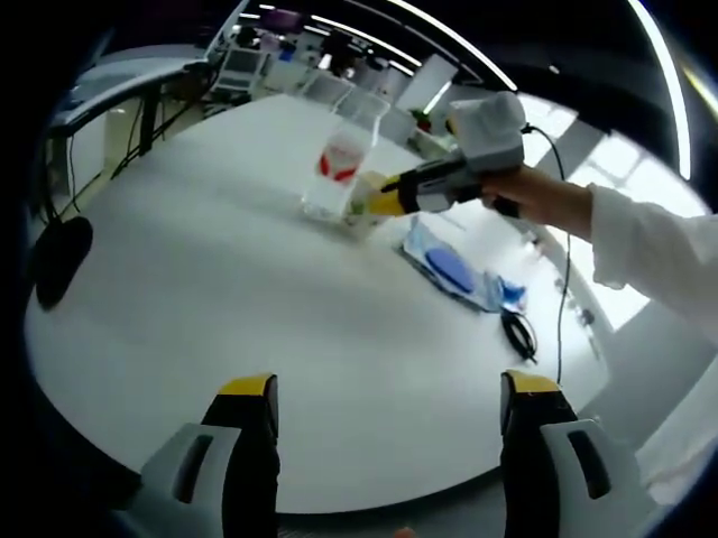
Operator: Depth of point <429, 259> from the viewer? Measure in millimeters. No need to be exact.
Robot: 386 mm
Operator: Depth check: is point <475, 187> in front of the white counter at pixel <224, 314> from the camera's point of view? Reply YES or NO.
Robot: NO
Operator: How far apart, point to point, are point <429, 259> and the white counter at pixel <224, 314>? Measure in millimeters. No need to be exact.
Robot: 309 mm
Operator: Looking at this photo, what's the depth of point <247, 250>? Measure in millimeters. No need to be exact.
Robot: 215 mm
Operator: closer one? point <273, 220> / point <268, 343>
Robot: point <268, 343>
